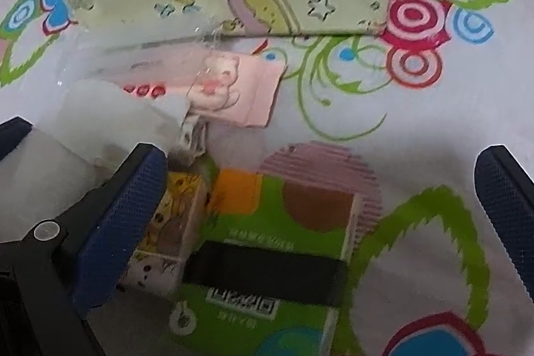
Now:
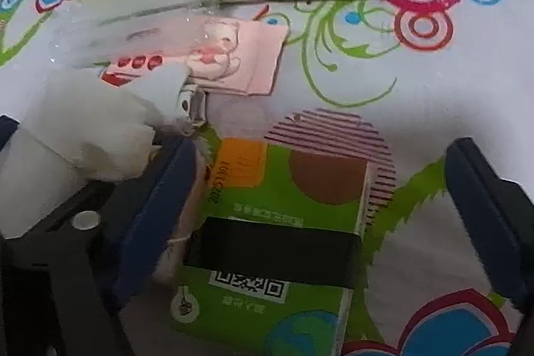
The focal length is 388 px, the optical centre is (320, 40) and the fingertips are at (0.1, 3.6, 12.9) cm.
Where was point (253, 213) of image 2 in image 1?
[248, 238]
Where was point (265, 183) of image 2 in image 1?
[260, 211]
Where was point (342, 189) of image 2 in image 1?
[330, 217]
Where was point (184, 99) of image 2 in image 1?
[186, 131]
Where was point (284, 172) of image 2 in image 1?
[277, 200]
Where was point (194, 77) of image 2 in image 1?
[196, 108]
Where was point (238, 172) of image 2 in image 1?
[234, 200]
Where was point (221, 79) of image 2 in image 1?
[221, 110]
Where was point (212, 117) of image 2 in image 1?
[212, 147]
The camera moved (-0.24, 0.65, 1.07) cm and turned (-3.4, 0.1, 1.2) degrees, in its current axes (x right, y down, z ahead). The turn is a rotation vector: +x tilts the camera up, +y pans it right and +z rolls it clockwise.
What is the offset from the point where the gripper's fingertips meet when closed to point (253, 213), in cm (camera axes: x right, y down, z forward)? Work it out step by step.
Match in image 1: (248, 238)
Lens distortion: too large to triangulate
Depth by eye ≈ 11.1 cm
Right of the camera ≈ -2.1 cm
Down from the camera ≈ 5.4 cm
From the fingertips = (right, down, depth) - fingertips = (-2.1, 5.4, 11.1) - (0.1, 3.6, 12.9) = (-2.2, 1.8, -1.8) cm
Between the fingers? maybe
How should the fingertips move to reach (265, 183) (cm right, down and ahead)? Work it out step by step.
Match in image 1: (260, 211)
Lens distortion: too large to triangulate
Depth by eye ≈ 11.8 cm
Right of the camera ≈ -1.8 cm
Down from the camera ≈ 4.6 cm
From the fingertips = (right, down, depth) - fingertips = (-1.8, 4.6, 11.8) - (0.1, 3.6, 12.9) = (-1.9, 1.0, -1.1) cm
Between the fingers? yes
